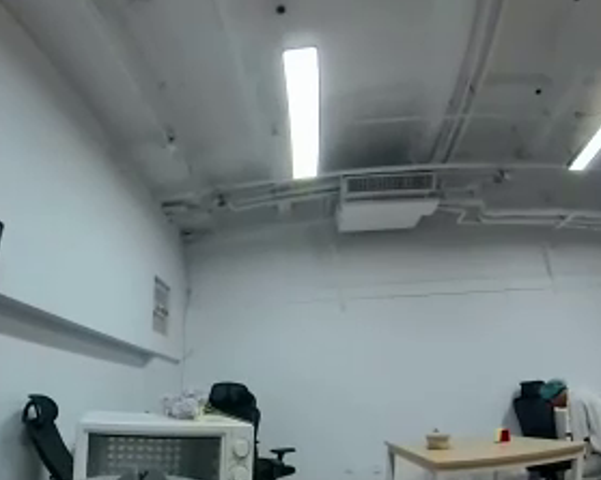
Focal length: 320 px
Compute the depth of point (x=319, y=192) in camera coordinates. I need it in m. Reply in plain English.

3.55 meters.

Can you tell how far point (x=89, y=54) is from the camera? I need it in m. Reply in plain English.

Looks like 1.71 meters.

I want to know how far point (x=421, y=420) is from the camera. I need it in m. Reply in plain English.

Around 3.08 meters.

Need depth of point (x=347, y=435) from the camera. I need it in m. Reply in plain English.

Maybe 3.00 meters.

What depth would a depth sensor at the camera report for point (x=216, y=349)? I need it in m. Reply in plain English.

Depth: 3.34 meters.

Any idea how far point (x=347, y=435) is from point (x=311, y=78)? I need it in m. Reply in plain English.

That's roughly 2.99 meters.

